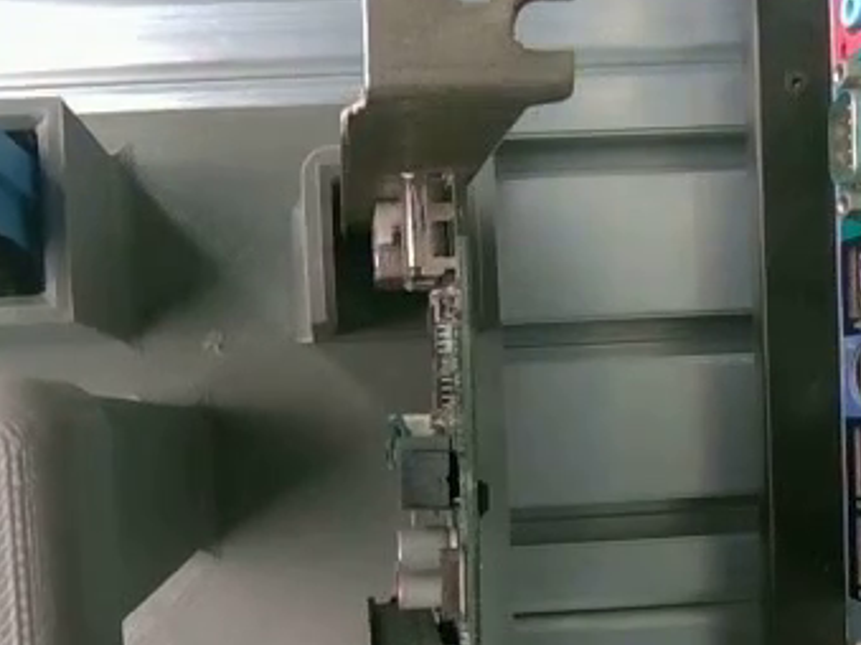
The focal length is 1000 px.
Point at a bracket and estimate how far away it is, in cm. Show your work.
Position in the image: (445, 57)
Edges: (363, 87), (568, 92)
Apparent span = sqrt((568 - 363)^2 + (92 - 87)^2) = 205 px
Actual span: about 2.2 cm
Distance from the camera = focal length * actual span / apparent span = 1000 * 2.2 / 205 = 10.7 cm
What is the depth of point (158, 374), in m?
0.209
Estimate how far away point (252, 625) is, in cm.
21.2
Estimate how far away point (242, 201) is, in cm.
20.9
